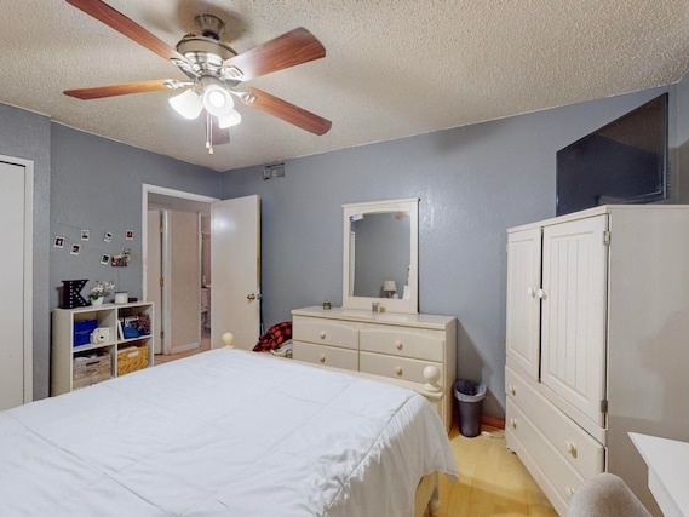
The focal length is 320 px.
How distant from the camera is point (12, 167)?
7.77ft

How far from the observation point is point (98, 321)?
9.48ft

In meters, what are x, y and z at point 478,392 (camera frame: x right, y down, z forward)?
(1.08, 1.07, 2.54)

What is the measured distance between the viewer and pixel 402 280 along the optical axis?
2.89 metres

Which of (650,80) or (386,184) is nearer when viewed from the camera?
(650,80)

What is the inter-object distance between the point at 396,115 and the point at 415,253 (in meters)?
1.14

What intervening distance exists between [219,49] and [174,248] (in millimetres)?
3675

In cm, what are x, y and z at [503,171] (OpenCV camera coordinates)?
(126, -69, 251)

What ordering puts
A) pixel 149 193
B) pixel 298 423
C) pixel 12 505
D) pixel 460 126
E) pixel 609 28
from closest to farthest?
pixel 12 505 < pixel 298 423 < pixel 609 28 < pixel 460 126 < pixel 149 193

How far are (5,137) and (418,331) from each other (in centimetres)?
327

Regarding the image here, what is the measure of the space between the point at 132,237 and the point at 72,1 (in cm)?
258

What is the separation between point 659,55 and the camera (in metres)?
1.66

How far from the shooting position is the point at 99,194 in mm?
2931

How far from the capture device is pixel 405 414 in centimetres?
132

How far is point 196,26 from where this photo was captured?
4.88 ft

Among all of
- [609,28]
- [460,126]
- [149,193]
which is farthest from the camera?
[149,193]

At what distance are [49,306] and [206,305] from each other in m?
3.47

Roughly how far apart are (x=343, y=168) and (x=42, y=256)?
8.42 ft

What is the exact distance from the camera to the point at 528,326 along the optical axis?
190cm

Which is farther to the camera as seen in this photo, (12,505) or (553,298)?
(553,298)

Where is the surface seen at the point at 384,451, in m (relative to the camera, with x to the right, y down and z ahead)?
(0.14, 0.67, 1.11)

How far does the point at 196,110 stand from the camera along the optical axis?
1645mm

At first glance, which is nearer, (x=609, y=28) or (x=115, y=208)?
(x=609, y=28)
